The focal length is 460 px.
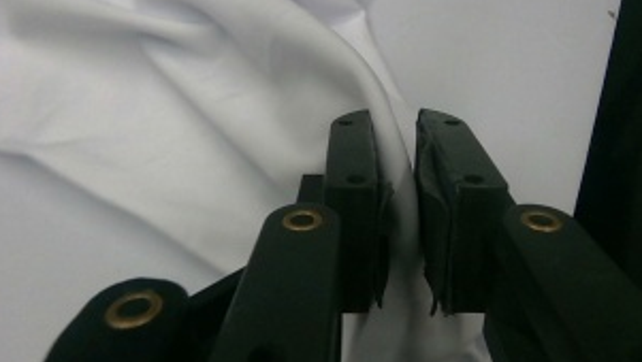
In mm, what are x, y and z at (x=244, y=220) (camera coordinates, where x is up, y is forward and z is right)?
(-10, 120, -19)

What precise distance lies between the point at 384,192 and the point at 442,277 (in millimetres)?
20

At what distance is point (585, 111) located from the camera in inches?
5.07

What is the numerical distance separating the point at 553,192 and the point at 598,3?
0.241ft

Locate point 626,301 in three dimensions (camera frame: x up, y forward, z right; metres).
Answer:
(-0.015, 0.056, 0.039)

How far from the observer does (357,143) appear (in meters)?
0.096

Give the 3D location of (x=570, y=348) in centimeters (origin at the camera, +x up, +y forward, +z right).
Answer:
(-2.0, 5.2, 2.9)

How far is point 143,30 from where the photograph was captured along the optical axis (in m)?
0.145

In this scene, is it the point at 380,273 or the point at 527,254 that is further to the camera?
the point at 380,273

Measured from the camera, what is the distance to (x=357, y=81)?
11.2 cm

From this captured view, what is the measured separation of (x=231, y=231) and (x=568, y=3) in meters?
0.130

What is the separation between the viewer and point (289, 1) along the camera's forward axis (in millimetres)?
128

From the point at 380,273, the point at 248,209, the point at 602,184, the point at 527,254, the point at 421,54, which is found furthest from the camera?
the point at 602,184

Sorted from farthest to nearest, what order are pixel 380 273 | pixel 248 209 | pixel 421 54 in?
pixel 421 54
pixel 248 209
pixel 380 273

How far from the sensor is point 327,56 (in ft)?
0.379

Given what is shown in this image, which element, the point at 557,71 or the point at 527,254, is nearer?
the point at 527,254

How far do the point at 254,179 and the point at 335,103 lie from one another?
29mm

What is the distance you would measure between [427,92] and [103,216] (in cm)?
9.7

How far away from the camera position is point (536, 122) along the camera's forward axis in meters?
0.130

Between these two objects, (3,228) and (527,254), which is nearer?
(527,254)

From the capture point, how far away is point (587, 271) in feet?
0.200

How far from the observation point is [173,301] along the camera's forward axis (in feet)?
0.206

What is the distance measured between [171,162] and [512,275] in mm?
96
